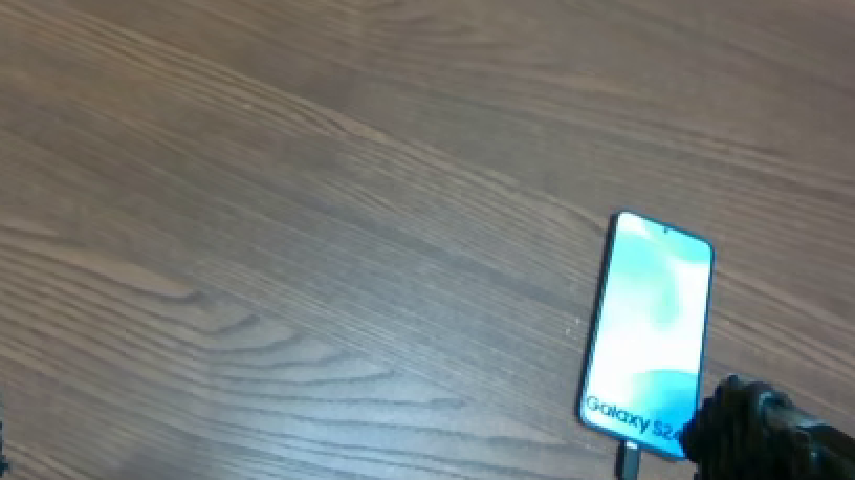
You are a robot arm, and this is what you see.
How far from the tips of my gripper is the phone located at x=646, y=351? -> 421 millimeters
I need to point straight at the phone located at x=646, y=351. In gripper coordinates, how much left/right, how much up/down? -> right: 211 millimeters, down: 227 millimeters
